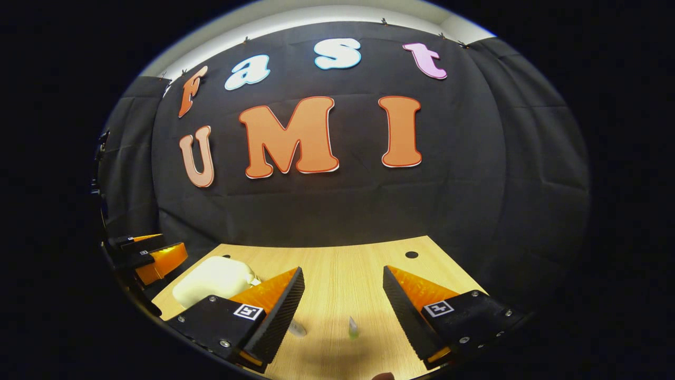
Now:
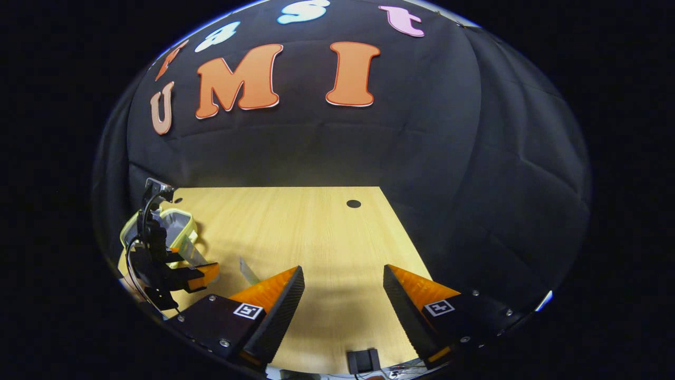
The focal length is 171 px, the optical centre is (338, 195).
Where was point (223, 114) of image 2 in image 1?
[278, 175]
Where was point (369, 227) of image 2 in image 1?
[431, 271]
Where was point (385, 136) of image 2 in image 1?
[433, 190]
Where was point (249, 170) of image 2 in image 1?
[307, 232]
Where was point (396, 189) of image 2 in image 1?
[443, 235]
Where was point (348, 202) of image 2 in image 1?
[406, 254]
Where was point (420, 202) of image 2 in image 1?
[464, 243]
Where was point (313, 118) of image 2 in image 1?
[371, 181]
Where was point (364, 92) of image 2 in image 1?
[413, 151]
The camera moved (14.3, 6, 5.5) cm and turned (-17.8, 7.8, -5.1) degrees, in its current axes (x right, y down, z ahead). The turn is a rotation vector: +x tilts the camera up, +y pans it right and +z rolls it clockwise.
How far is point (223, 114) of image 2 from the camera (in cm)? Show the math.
Same point in image 1: (278, 175)
Lens distortion: too large to triangulate
Depth ≈ 45.9 cm
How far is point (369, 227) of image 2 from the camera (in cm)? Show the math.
Same point in image 1: (431, 271)
Lens distortion: too large to triangulate
Depth ≈ 52.6 cm
